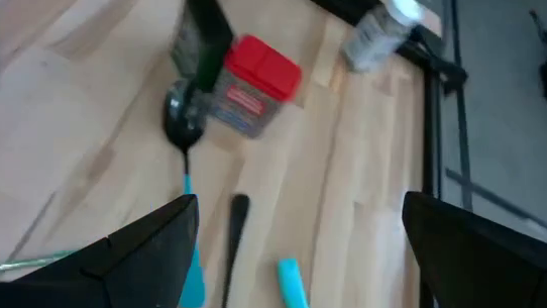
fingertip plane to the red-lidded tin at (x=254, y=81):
7.4 in.
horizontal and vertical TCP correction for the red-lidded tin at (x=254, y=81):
Left by 1.2 in; up by 0.7 in.
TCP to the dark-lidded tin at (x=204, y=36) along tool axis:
7.9 in.
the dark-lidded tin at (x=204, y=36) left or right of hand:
Left.
